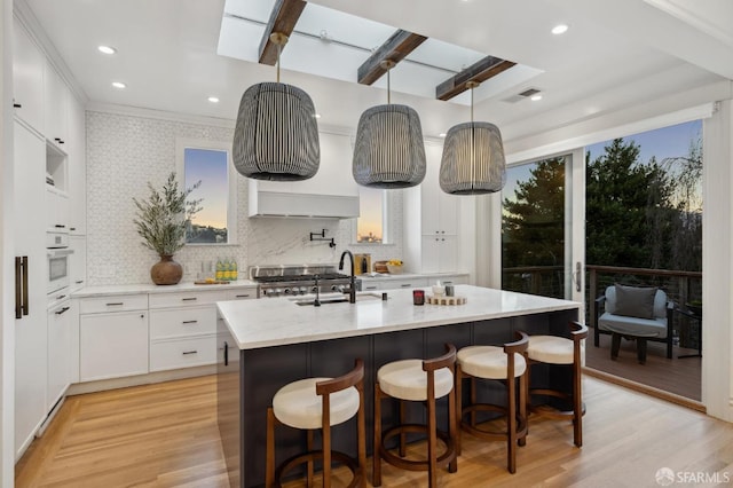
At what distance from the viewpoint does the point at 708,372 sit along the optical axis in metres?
3.08

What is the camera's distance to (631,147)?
3.84 metres

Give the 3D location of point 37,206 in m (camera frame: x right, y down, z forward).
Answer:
(-2.19, -0.25, 2.57)

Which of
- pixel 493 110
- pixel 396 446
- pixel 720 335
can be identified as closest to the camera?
pixel 396 446

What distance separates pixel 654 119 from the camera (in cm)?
338

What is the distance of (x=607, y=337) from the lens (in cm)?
429

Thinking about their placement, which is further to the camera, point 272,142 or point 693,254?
point 693,254

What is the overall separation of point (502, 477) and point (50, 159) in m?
4.22

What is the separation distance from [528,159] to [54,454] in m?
5.18

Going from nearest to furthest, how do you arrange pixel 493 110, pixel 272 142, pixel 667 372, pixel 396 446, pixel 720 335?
pixel 272 142 → pixel 396 446 → pixel 720 335 → pixel 667 372 → pixel 493 110

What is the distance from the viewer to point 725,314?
298cm

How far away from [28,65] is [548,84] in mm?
4046

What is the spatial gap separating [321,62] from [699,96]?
3.12m

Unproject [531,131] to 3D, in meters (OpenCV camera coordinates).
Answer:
(2.00, -1.36, 4.66)

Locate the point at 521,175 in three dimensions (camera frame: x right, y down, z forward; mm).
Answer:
(2022, -888, 5027)

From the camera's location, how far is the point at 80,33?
272 cm

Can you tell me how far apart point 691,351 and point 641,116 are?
2.24 metres

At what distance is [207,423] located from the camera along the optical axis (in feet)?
9.62

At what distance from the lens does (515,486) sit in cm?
213

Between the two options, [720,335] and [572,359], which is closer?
[572,359]

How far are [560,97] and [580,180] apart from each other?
903mm

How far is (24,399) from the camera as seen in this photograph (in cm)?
239

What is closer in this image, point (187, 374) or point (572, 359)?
point (572, 359)
